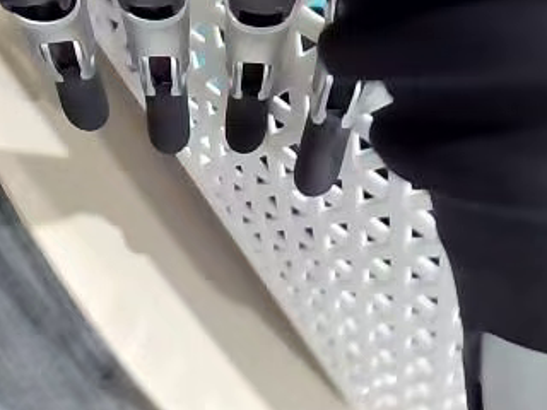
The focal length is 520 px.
### Quick one: depth of point (253, 12)?
[a] 116 mm [b] 54 mm
a

### Depth reading at point (356, 98)?
[a] 185 mm [b] 90 mm [c] 129 mm [d] 266 mm
c

### Compute the norm of the vector from point (217, 60) to point (166, 134).
[a] 59 mm [b] 37 mm
b

